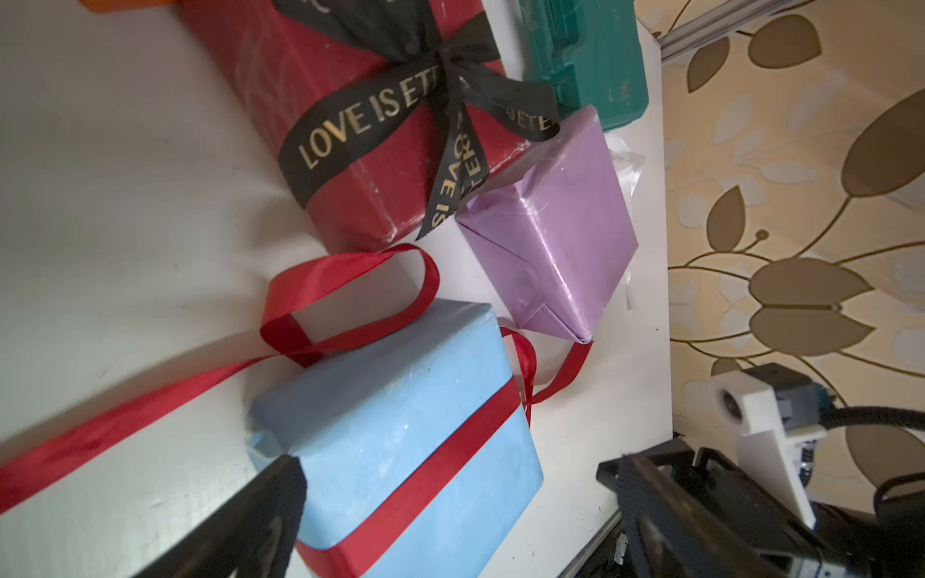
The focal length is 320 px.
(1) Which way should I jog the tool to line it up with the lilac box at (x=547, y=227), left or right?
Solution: Right
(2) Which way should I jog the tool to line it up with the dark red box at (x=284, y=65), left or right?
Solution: Left
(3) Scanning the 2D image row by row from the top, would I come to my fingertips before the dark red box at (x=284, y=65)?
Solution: No
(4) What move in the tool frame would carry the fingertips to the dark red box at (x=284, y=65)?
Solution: Left 7.1 cm, up 10.5 cm, forward 9.2 cm
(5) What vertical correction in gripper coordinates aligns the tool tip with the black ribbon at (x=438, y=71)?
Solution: Up 10.6 cm
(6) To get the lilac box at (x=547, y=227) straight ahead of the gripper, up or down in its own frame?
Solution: Up
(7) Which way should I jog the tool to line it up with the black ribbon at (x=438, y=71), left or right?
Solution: Left
